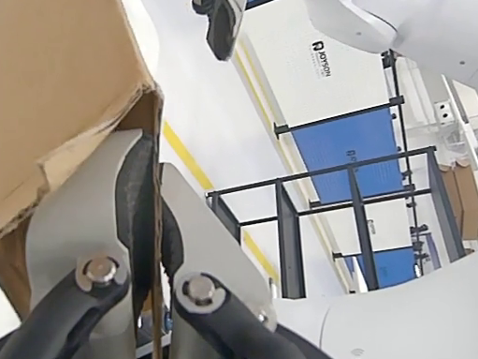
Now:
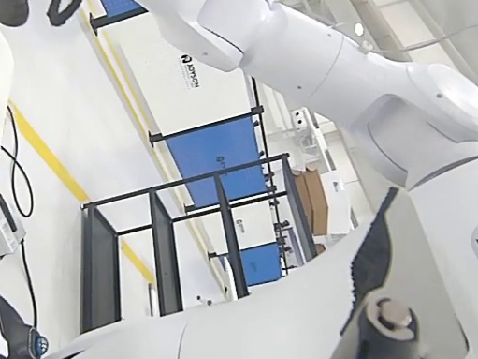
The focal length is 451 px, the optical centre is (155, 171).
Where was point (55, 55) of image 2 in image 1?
[184, 45]
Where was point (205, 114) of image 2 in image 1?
[336, 105]
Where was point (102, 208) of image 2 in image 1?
[226, 197]
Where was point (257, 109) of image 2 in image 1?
[396, 99]
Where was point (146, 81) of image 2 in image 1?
[273, 71]
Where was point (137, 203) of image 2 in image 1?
[262, 194]
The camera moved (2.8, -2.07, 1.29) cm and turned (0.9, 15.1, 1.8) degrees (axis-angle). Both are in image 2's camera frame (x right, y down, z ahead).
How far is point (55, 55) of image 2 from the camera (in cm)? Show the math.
Match in image 1: (184, 45)
Lens distortion: small
Corrected for the turn = (184, 45) rotated by (-0.9, -15.1, -1.8) degrees = (60, 51)
Parallax in x = 60 - 55 = 5 px, too small to triangulate
Depth by eye ~ 261.4 cm
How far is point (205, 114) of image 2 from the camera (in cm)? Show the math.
Match in image 1: (336, 105)
Lens distortion: small
Corrected for the turn = (336, 105) rotated by (-0.9, -15.1, -1.8) degrees = (206, 113)
Parallax in x = 206 - 205 = 1 px, too small to triangulate
Depth by eye ~ 403.7 cm
